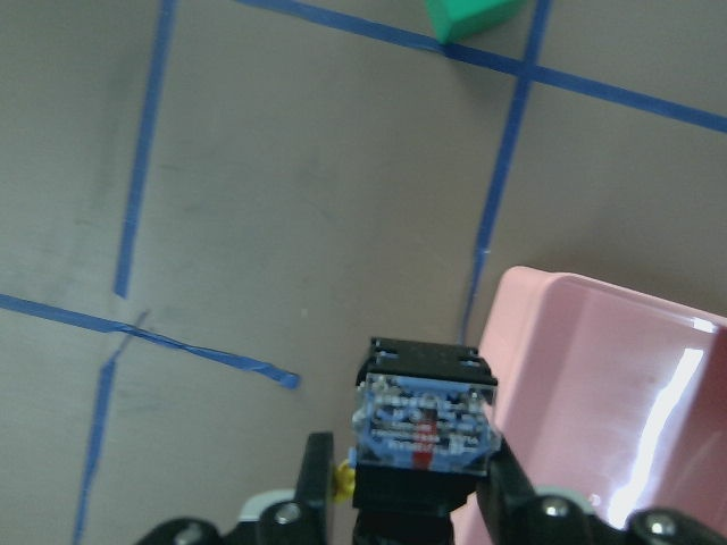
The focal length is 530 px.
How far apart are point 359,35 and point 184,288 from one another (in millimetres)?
208

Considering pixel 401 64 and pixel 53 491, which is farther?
pixel 53 491

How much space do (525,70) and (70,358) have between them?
0.37 m

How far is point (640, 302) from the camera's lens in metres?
0.37

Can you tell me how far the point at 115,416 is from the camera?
382 millimetres

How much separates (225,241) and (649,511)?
0.31 metres

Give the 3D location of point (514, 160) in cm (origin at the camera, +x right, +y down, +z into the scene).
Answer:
(10.1, -7.7, 35.6)

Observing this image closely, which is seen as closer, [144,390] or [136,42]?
[136,42]

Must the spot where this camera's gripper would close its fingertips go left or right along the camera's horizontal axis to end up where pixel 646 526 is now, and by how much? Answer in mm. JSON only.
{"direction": "right", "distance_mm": 43}

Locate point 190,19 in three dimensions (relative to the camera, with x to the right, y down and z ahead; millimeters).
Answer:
(-114, -166, 342)

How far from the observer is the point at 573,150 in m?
0.35

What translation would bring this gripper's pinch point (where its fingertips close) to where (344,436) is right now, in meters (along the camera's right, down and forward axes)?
(-0.027, 0.061, 0.224)

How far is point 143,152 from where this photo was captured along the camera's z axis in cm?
35.5

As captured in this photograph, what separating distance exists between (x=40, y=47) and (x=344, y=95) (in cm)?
20.3

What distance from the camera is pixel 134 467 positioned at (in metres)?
0.39

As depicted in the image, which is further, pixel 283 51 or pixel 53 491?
pixel 53 491

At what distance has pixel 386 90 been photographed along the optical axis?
349 millimetres

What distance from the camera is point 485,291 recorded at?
14.50 inches

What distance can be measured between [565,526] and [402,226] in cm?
27.0

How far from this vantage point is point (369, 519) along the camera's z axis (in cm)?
13.3

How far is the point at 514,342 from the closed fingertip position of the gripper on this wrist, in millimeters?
152

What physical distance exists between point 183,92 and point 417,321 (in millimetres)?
221

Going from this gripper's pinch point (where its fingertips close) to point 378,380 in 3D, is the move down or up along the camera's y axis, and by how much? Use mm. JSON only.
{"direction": "up", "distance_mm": 31}

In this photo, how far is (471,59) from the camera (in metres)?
0.34

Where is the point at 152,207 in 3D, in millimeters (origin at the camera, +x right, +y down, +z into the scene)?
(-145, -46, 361)
